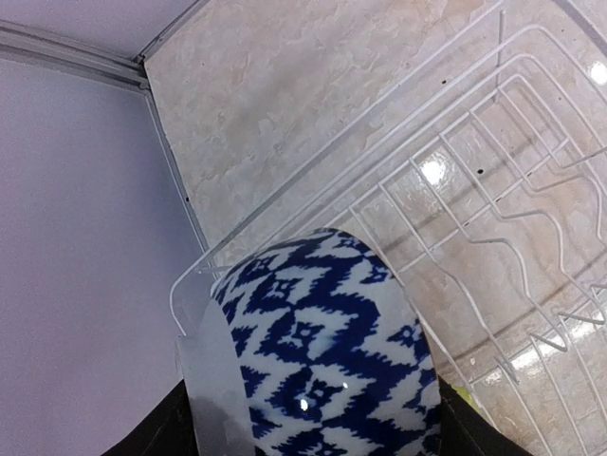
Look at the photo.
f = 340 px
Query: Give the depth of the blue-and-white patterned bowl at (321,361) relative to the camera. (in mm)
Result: 72 mm
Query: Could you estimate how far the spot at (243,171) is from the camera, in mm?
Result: 318 mm
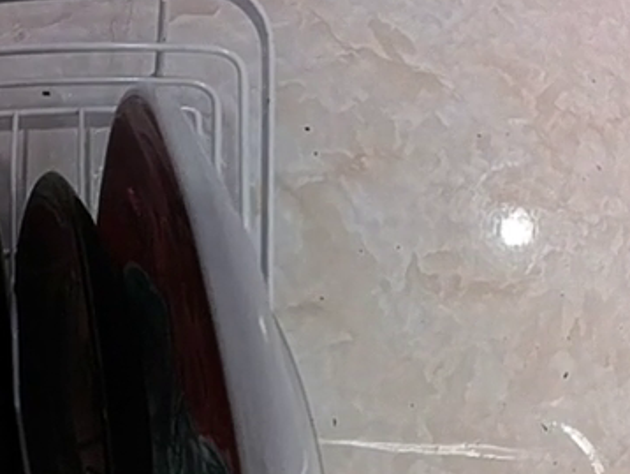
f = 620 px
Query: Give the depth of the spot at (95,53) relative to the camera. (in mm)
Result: 279 mm
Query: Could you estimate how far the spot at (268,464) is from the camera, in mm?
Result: 73 mm
